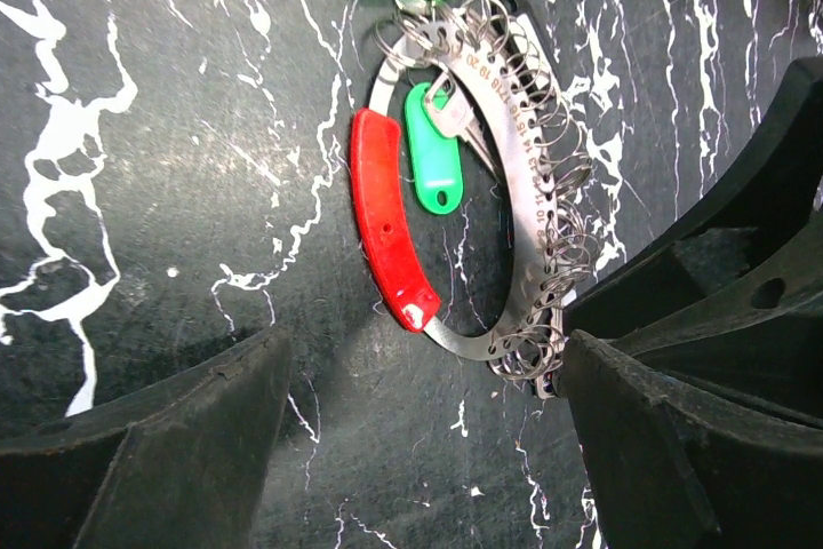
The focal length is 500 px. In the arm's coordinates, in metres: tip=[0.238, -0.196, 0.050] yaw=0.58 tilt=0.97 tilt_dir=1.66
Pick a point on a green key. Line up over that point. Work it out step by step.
Green key: at (433, 149)
Spot straight below the gripper: (368, 323)
Offset right in the image ≈ 0.026 m
Offset up in the image ≈ 0.065 m
Image right, in the arm's axes = (cos(yaw), sin(yaw)) = (cos(0.58), sin(0.58)) = (0.836, 0.548)
Image up, in the arm's axes = (-sin(yaw), cos(yaw)) = (-0.548, 0.836)
Move = offset right * image right + offset up * image up = 0.026 * (0.836, 0.548) + 0.065 * (-0.548, 0.836) = (-0.014, 0.069) m
Goal = tip + move = (0.238, -0.196) + (-0.014, 0.069) = (0.224, -0.127) m
Length of the move = sqrt((-0.014)^2 + 0.069^2) = 0.070 m
Lined up already (within 0.02 m)? 0.070 >= 0.02, so no
